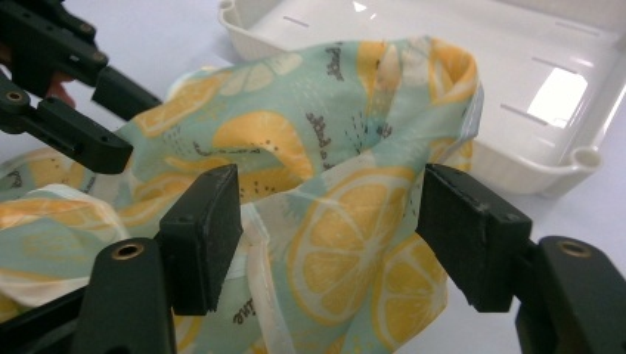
How far off is the spot at pixel column 257, row 40 from whoever took this picture in centimeters? Reply in plain English.
=> From the lens, the spot at pixel column 257, row 40 is about 27.8 cm away.
From where the camera is, is the spot at pixel column 164, row 132 the more distant one compared to the spot at pixel column 476, row 266?
=> yep
I need the actual distance from the spot at pixel column 45, row 39 to the spot at pixel column 601, row 87, not the on-screen one. Report lengths in centimeters. Reply in plain English.
=> A straight line from the spot at pixel column 45, row 39 to the spot at pixel column 601, row 87 would be 37.3 cm long.
Depth of the spot at pixel column 601, row 87 from the viewer in centimeters? Reply in plain English.
=> The depth at the spot at pixel column 601, row 87 is 24.8 cm.
Which is the far one, the spot at pixel column 451, row 286 or the spot at pixel column 547, row 42? Reply in plain English.
=> Checking the spot at pixel column 451, row 286 against the spot at pixel column 547, row 42, the farther from the camera turns out to be the spot at pixel column 547, row 42.
Compute the norm of the vector from the spot at pixel column 257, row 40 to the spot at pixel column 451, row 286. Report lengths in centimeters. Reply in plain English.
=> The Euclidean distance from the spot at pixel column 257, row 40 to the spot at pixel column 451, row 286 measures 24.3 cm.
Depth of the spot at pixel column 45, row 39 from the viewer in centimeters? Reply in plain English.
=> Looking through the camera, the spot at pixel column 45, row 39 is about 16.5 cm away.
Please compute the straight-line distance between the spot at pixel column 164, row 132 and the spot at pixel column 547, row 42. Report lengths in centimeters. Reply in plain English.
=> A string stretched from the spot at pixel column 164, row 132 to the spot at pixel column 547, row 42 would measure 32.4 cm.
